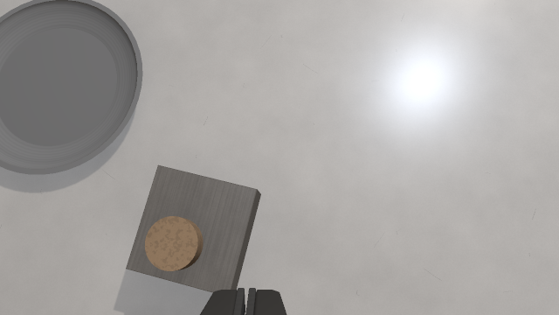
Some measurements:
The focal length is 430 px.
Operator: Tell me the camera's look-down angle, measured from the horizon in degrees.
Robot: approximately 77°
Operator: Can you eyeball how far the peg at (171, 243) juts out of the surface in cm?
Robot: approximately 1.3 centimeters
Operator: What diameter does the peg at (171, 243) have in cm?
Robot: approximately 3.1 centimeters
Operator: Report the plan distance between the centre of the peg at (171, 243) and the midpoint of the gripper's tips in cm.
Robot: approximately 6.5 centimeters
